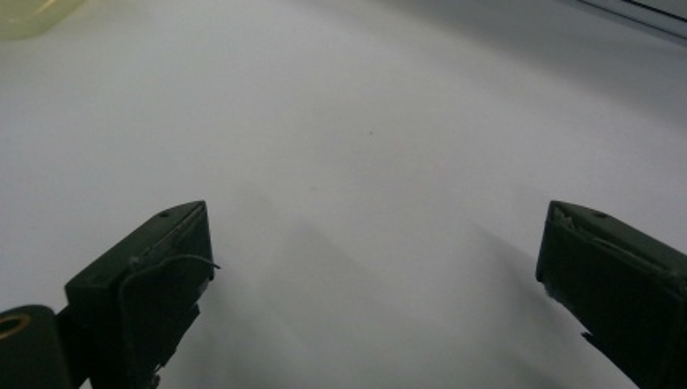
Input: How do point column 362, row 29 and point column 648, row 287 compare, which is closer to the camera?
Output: Of point column 362, row 29 and point column 648, row 287, the camera is closer to point column 648, row 287.
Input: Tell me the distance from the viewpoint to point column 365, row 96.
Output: Seen from the camera, point column 365, row 96 lies at a depth of 5.6 inches.
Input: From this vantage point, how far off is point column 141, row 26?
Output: The depth of point column 141, row 26 is 6.9 inches.
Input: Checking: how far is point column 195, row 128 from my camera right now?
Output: The camera sees point column 195, row 128 at a depth of 5.7 inches.
